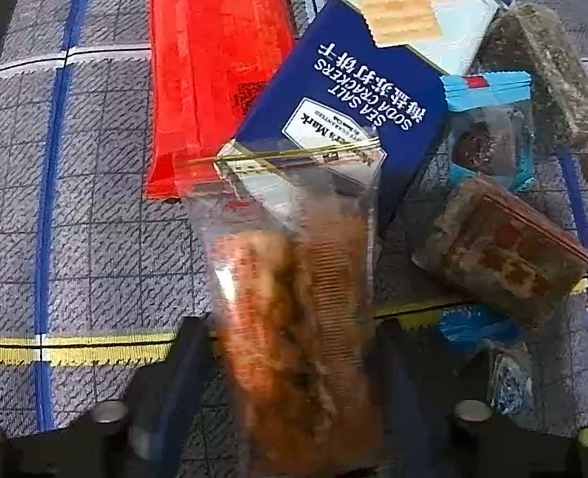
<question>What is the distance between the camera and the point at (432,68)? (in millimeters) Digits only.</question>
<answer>127</answer>
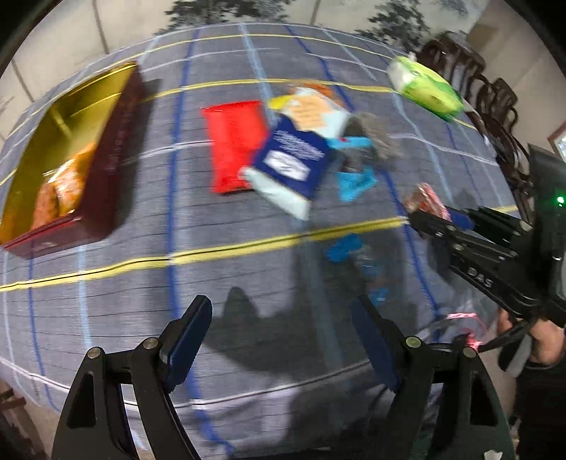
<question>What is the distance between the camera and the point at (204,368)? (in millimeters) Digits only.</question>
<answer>124</answer>
